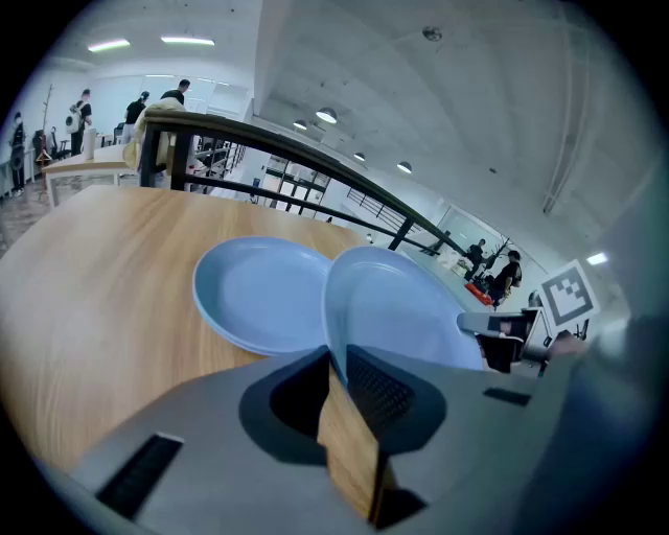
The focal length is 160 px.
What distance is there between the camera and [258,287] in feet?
0.766

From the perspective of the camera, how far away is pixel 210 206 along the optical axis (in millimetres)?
368

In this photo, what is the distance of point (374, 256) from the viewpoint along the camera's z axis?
0.645ft

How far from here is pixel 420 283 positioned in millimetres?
214

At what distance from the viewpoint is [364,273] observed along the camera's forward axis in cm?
18.3

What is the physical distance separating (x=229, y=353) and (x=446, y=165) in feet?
19.164

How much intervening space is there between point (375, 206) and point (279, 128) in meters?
4.700

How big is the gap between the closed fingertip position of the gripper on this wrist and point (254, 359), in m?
0.122

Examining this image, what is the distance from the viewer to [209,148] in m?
1.052

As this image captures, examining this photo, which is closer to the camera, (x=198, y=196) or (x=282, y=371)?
(x=282, y=371)

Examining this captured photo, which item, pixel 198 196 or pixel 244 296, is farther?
pixel 198 196

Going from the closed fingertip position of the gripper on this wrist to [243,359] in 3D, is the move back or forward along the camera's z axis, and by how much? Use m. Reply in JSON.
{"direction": "forward", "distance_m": 0.040}

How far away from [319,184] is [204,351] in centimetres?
720.5

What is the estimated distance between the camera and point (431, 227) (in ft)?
4.060

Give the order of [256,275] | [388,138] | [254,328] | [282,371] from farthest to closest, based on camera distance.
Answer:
[388,138], [256,275], [254,328], [282,371]

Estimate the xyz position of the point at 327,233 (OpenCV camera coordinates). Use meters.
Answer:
(-0.025, -0.136, 0.585)

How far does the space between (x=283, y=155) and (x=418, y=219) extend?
3.369ft

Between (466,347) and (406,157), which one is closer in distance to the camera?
(466,347)

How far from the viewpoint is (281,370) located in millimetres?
68

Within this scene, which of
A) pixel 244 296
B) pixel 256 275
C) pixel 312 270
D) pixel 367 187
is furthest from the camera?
pixel 367 187

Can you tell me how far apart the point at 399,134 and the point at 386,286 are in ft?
18.868

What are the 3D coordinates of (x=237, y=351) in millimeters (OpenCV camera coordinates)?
(-113, 96, 155)

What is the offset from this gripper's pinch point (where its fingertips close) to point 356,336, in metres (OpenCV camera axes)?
(0.013, 0.011, 0.032)

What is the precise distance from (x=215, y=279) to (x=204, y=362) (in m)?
0.114

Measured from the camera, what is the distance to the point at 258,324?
18.9cm

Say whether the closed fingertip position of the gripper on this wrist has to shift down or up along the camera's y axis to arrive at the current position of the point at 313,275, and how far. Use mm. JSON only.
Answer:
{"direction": "up", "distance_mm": 42}

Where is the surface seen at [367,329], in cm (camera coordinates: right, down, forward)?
(3.3, 6.0, 14.9)
